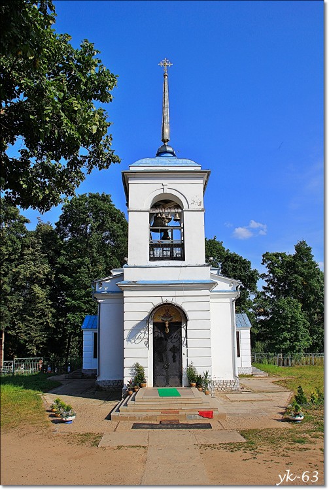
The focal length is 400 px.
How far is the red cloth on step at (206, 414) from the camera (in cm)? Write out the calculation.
Edge pixels: (198, 414), (213, 414)
Physical size ≈ 40.7 cm
Size in pixels = 213 - 198 = 15 px
Distance = focal length * physical size / size in pixels = 400 * 40.7 / 15 = 1085.3 cm
